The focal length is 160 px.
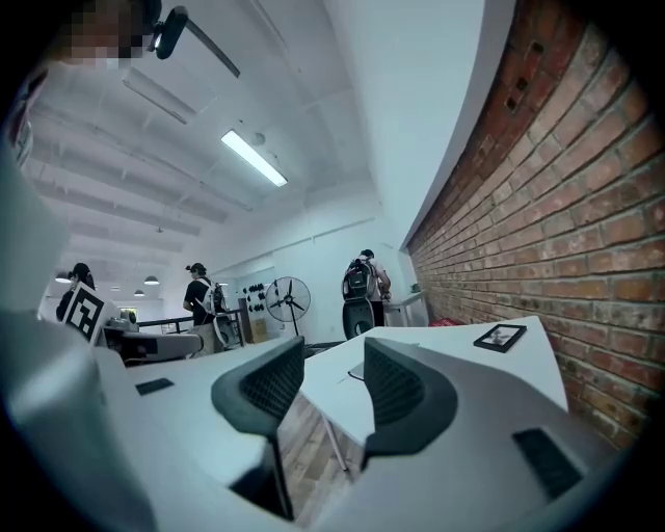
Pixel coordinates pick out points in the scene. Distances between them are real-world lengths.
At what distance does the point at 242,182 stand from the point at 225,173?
1.295 feet

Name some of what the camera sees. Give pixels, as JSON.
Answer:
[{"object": "framed card", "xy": [500, 338]}]

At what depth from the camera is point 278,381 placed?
69 millimetres

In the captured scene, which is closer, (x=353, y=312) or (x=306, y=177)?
(x=353, y=312)

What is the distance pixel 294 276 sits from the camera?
3107mm

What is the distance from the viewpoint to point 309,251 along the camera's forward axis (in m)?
3.079

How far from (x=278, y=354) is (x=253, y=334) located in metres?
4.310

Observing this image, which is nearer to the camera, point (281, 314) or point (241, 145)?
point (241, 145)

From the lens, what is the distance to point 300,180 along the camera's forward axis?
2.881 m

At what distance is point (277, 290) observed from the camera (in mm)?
2752

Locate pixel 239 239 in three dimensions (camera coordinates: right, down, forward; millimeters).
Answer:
(-2398, -600, 3698)

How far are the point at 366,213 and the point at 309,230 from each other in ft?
3.846

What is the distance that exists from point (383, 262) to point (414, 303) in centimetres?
83.7

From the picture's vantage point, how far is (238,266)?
3774 millimetres

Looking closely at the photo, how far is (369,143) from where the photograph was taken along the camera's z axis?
180.7 centimetres

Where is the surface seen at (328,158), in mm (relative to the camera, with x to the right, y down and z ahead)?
(-59, -1819, 2446)

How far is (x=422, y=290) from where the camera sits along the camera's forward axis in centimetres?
188.4

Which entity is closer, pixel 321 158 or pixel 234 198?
pixel 321 158
